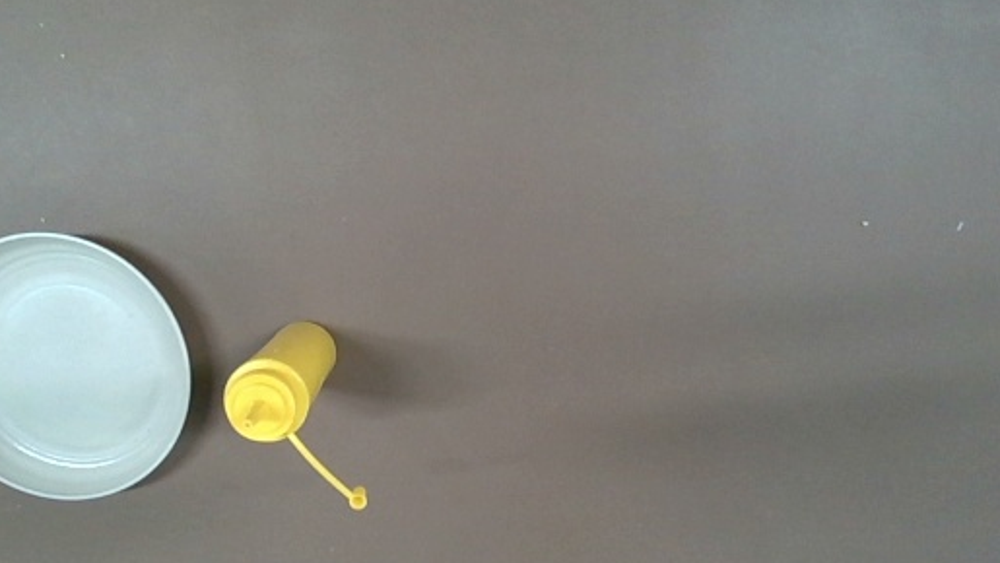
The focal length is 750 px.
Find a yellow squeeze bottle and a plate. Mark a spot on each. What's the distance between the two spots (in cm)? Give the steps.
Yellow squeeze bottle: at (270, 391), depth ≈ 40.4 cm
Plate: at (55, 371), depth ≈ 55.5 cm
Gap in the image plane ≈ 19.4 cm
Depth gap = 55.5 - 40.4 = 15.1 cm
Total distance = √(gap in the image plane² + depth gap²) = √(19.4² + 15.1²) = 24.6 cm
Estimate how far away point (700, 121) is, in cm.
50.8
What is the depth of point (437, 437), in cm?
56.1
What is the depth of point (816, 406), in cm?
54.7
